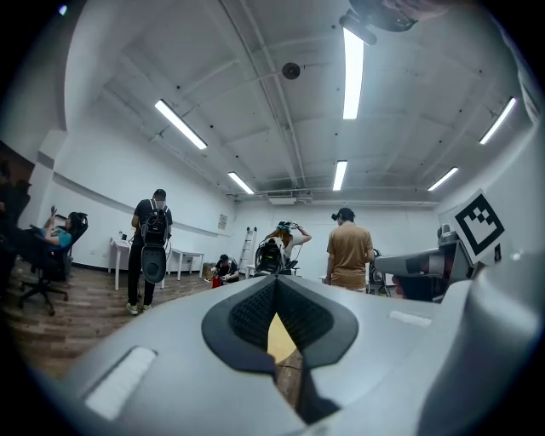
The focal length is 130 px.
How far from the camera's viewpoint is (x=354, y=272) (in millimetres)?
2733

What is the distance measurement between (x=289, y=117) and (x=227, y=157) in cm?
509.2

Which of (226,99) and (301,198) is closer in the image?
(226,99)

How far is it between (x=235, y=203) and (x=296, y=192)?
24.427ft

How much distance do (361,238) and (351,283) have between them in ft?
3.721

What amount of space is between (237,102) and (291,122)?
9.089ft

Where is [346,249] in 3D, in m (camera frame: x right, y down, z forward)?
(1.600, 0.881, 2.940)

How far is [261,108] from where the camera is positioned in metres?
4.852

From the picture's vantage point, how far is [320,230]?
11308mm

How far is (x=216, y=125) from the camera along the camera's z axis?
5805 mm

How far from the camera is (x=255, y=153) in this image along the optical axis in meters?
8.070

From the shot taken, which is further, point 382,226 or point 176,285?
point 382,226

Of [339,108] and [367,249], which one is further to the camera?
[339,108]

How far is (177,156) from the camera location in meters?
7.110

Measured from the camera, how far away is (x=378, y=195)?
1033.7 cm

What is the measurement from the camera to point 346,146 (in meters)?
7.217

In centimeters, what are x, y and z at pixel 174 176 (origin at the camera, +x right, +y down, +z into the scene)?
(-744.1, -264.7, 734.8)
